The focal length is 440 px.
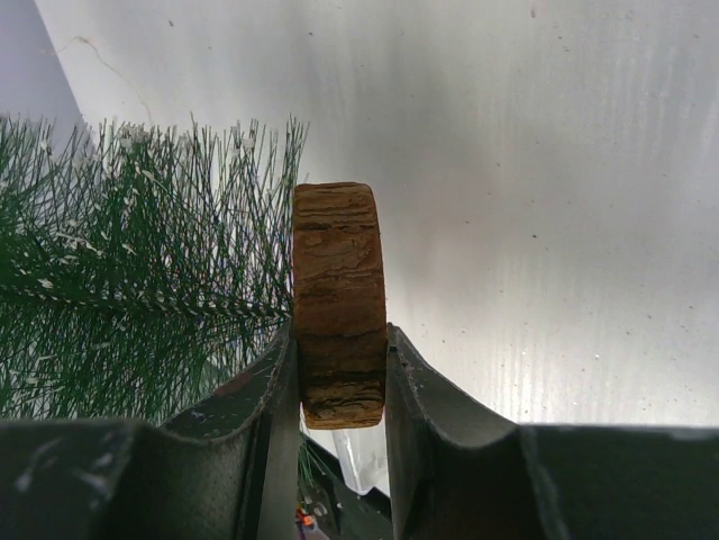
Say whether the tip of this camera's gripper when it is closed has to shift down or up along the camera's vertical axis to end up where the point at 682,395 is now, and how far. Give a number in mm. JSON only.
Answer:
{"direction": "down", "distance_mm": 18}

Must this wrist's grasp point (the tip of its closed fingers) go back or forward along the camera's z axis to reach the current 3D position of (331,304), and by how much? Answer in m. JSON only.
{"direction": "back", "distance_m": 0.027}

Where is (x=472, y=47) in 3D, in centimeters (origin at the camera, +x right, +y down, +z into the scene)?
(3.6, -7.2, 14.0)

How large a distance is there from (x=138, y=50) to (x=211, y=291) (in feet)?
0.792

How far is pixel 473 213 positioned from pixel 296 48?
0.111 meters

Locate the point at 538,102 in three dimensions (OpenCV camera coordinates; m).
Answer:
(0.054, -0.052, 0.133)

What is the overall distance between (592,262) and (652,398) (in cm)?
5.1

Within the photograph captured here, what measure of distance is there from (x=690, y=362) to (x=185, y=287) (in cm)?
17.0

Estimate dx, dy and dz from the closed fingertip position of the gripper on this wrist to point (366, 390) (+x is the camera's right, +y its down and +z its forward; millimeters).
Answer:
(6, 14, -21)

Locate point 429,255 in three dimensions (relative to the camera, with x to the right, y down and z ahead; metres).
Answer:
(0.031, -0.008, 0.192)

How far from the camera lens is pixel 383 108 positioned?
0.176m

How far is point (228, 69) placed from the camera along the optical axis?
0.241 metres

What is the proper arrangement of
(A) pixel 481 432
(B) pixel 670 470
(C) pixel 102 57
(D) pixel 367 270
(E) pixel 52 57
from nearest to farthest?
(B) pixel 670 470 < (A) pixel 481 432 < (D) pixel 367 270 < (C) pixel 102 57 < (E) pixel 52 57

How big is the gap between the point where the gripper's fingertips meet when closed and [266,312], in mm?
35

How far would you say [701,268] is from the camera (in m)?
0.120

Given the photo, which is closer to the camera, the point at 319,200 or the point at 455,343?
the point at 319,200

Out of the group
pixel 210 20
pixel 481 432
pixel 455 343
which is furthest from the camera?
pixel 210 20

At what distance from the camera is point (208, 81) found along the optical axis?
26.2cm

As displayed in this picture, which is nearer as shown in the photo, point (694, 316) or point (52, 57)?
point (694, 316)

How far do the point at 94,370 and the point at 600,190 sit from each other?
18.2 cm

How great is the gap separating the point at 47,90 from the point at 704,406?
0.651m

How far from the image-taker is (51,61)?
1.622 ft

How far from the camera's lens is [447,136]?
0.526ft

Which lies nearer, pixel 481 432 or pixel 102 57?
pixel 481 432

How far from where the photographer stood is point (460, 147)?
159 mm

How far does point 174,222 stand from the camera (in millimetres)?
166

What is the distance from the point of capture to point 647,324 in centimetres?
13.7
